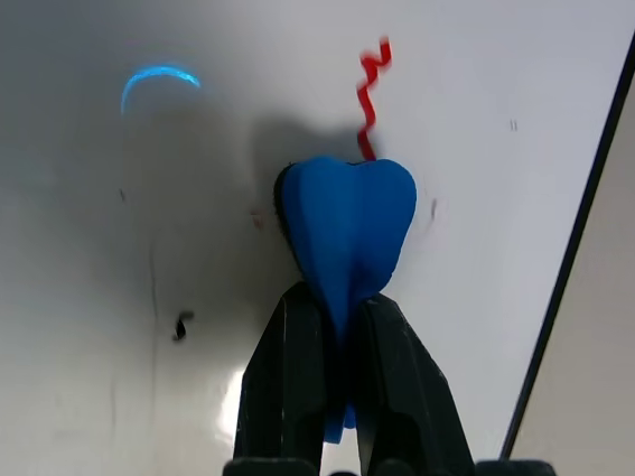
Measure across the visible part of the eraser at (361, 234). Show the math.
Physical size ≈ 3.5 cm
Endpoints: (298, 263), (414, 211)
Size in the image = √((414 − 298)² + (263 − 211)²) = 127 px
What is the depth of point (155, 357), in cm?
12.7
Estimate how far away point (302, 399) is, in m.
0.079
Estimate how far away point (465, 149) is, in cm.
14.5
